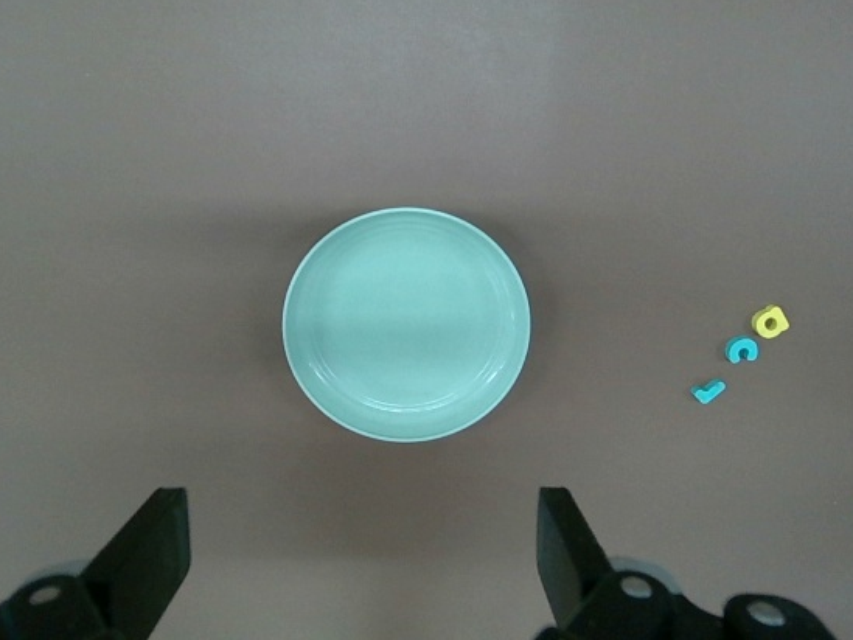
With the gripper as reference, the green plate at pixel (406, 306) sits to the right.
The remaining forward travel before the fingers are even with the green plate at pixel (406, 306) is 33.8 cm.
